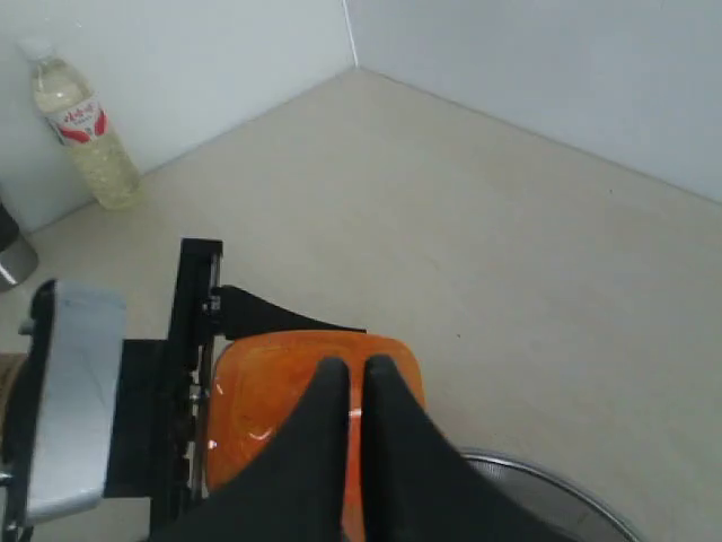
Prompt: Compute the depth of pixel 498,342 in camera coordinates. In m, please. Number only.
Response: 0.453

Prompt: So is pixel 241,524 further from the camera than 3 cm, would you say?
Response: Yes

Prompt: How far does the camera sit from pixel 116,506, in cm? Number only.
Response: 41.6

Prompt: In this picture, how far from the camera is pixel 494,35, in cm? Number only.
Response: 61.0

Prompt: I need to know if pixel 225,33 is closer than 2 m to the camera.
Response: Yes

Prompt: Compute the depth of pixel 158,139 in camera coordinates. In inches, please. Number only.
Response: 30.2

